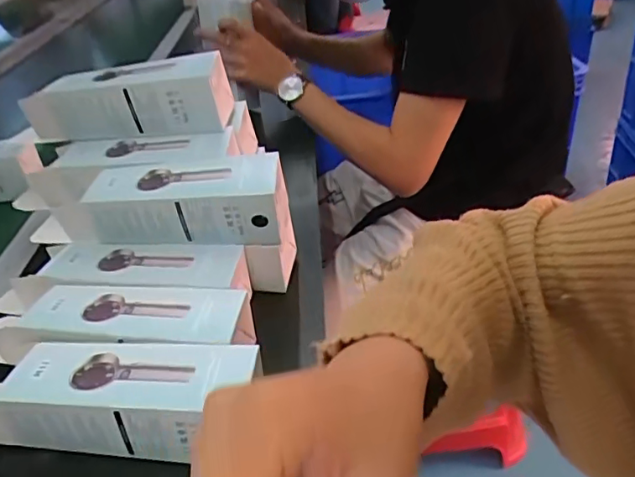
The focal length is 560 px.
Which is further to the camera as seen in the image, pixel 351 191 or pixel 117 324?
pixel 351 191

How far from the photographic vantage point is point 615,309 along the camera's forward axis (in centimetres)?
30.8

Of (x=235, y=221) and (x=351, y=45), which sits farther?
(x=351, y=45)

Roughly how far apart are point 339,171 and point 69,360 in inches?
29.47

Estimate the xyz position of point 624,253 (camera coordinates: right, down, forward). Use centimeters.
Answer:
(15.9, 0.8, 29.0)

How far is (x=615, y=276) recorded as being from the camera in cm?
29.8

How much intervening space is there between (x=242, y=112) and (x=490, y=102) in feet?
1.222

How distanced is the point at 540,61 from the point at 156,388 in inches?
28.43

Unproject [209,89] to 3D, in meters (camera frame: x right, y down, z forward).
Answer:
(-0.102, -0.141, 0.536)

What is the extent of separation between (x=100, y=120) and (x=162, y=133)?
0.059 metres

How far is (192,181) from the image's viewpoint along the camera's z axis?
1.558ft

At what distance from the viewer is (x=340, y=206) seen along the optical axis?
1.061 meters

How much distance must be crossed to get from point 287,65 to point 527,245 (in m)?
0.629

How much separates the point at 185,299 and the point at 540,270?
0.258 metres

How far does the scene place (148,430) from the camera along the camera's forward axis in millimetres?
363

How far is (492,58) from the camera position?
0.748 m

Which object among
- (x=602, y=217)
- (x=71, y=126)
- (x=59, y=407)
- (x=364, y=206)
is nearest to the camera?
(x=602, y=217)

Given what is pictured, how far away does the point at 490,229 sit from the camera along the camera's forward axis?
1.195ft

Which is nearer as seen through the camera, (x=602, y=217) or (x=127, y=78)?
(x=602, y=217)

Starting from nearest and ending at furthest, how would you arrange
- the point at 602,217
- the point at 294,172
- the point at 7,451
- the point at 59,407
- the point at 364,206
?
the point at 602,217 → the point at 59,407 → the point at 7,451 → the point at 294,172 → the point at 364,206

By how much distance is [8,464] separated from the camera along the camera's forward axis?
389 millimetres

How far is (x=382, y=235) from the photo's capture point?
2.985 feet

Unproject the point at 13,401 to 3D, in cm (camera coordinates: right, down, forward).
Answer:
(-19.1, 10.3, 35.8)
